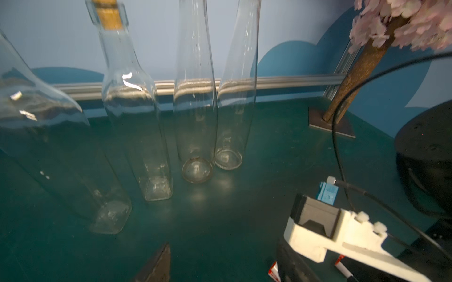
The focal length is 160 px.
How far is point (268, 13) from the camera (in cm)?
46.7
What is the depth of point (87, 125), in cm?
17.1
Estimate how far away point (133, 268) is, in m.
0.220
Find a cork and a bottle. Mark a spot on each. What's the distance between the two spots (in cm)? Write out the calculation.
Cork: pixel (107, 10), depth ≈ 13.6 cm
Bottle: pixel (129, 90), depth ≈ 16.5 cm
Gap across the image ≈ 5.4 cm
Depth gap = 16.5 − 13.6 = 2.9 cm
Straight-line distance = √(gap across the image² + depth gap²) = √(5.4² + 2.9²) = 6.1 cm
